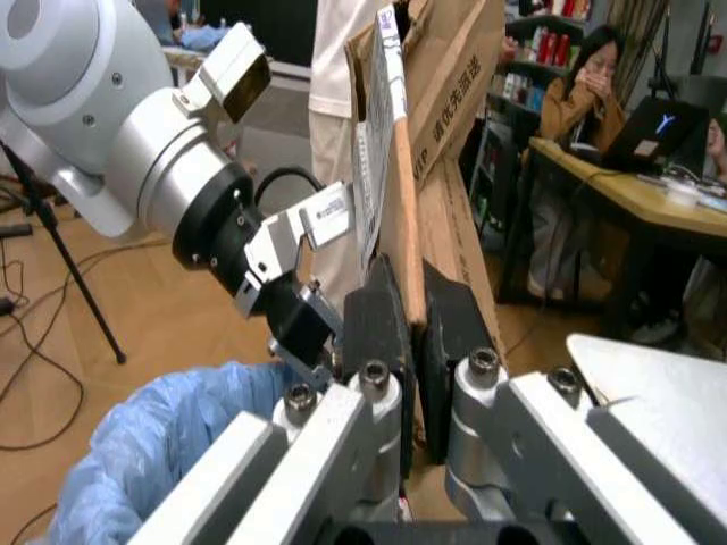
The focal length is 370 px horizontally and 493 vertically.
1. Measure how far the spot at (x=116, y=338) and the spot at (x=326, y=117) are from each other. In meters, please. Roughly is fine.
1.20 m
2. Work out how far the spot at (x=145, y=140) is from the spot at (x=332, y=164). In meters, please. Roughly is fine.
0.67 m
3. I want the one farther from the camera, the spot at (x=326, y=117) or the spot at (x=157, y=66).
the spot at (x=326, y=117)
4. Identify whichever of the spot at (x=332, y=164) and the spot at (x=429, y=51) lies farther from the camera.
the spot at (x=332, y=164)
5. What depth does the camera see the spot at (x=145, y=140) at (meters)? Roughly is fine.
0.27 m
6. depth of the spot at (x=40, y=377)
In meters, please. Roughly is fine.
1.30 m
